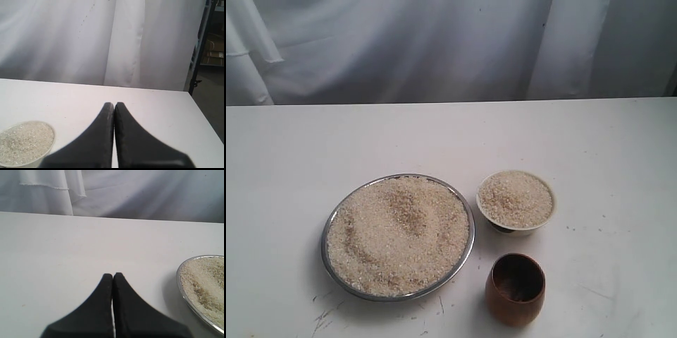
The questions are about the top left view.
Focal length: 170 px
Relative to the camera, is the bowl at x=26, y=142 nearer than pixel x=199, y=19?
Yes.
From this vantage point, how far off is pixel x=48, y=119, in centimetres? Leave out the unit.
51.1
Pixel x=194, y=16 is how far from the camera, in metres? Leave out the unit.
0.775
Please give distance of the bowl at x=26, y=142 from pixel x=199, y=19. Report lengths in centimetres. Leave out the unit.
80.9
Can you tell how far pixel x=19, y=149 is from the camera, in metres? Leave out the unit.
0.344
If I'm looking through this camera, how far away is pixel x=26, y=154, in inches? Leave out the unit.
13.3
